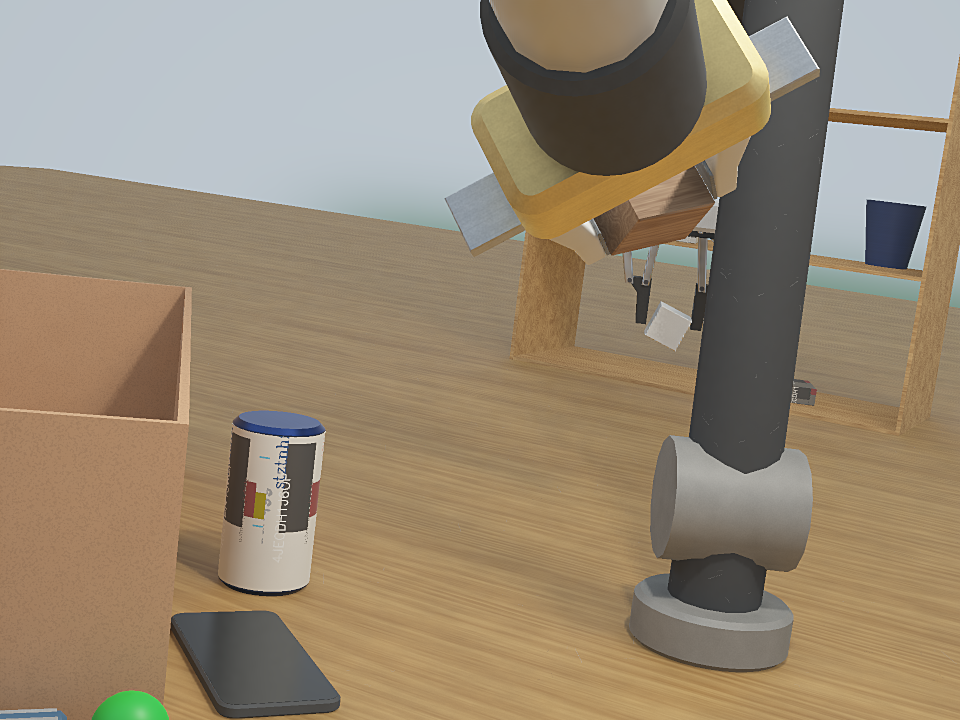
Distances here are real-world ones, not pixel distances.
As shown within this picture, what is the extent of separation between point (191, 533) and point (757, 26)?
1.903 ft

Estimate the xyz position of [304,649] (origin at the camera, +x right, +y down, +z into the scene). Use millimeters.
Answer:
(-110, 182, 855)

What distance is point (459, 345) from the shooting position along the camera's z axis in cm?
234.1

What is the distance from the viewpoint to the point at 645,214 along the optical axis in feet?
1.631

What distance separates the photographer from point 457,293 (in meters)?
3.203

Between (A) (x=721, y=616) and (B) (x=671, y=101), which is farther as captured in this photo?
(A) (x=721, y=616)

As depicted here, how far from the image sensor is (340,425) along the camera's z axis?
156.8 cm

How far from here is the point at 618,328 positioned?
2.891 meters

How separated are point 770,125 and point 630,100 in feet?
1.889

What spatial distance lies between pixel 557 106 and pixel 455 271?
3.427 m

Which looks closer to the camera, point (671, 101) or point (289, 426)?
point (671, 101)

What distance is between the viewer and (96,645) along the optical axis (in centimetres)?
71.3

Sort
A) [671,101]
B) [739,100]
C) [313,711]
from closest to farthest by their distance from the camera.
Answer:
1. [671,101]
2. [739,100]
3. [313,711]

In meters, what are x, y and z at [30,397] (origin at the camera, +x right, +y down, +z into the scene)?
(-0.418, 0.035, 1.264)

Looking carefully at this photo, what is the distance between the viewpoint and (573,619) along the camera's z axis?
99.5 centimetres

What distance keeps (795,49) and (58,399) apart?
3.185ft

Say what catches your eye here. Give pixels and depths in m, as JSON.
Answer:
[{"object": "block", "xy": [657, 214], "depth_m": 0.499}, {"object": "can", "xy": [271, 502], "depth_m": 0.948}]

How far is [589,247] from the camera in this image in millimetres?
501
